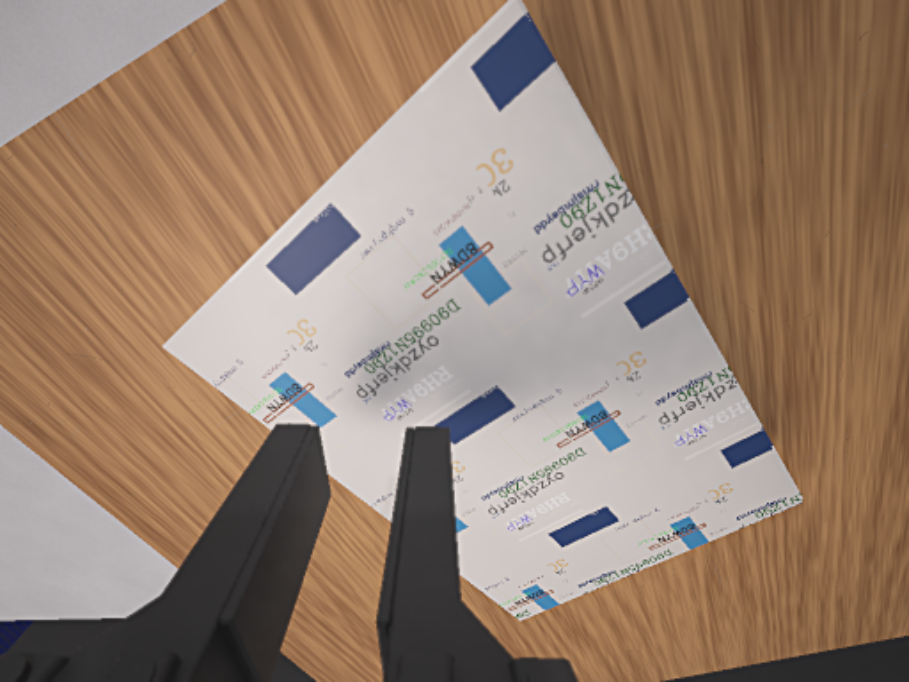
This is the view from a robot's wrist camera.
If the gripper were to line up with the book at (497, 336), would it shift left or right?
right
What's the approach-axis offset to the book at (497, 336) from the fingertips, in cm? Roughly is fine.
3
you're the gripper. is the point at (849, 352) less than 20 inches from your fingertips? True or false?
true
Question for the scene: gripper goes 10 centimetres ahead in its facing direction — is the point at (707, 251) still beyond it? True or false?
false
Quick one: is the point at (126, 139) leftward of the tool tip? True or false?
true
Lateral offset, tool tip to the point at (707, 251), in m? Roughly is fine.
0.11 to the right
